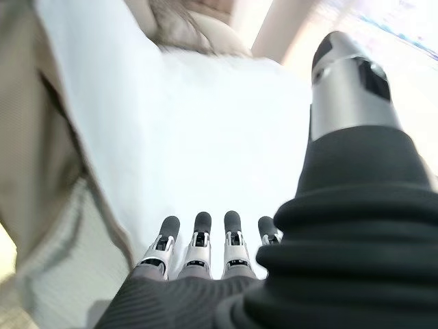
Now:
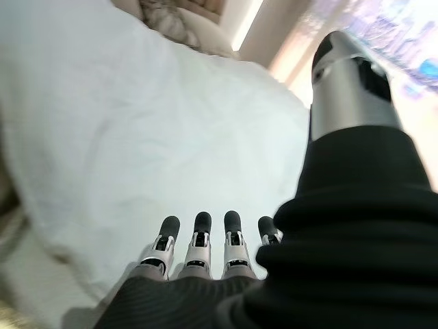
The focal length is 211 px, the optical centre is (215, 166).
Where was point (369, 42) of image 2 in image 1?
[390, 28]
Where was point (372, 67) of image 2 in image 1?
on the gripper
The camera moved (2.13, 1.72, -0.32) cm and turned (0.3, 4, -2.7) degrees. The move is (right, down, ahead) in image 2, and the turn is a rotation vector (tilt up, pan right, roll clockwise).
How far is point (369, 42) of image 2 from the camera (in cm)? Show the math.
In image 1: (390, 28)
Lens distortion: small
Without the rotation = (390, 28) rotated by (-0.3, -4, 2.7) degrees = (372, 44)
Parallax in x = 372 - 369 = 3 px, too small to triangulate
Estimated depth ≈ 205.1 cm
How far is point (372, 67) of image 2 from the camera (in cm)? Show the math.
In image 1: it moves with the camera, so can't triangulate
Estimated depth ≈ 6.8 cm
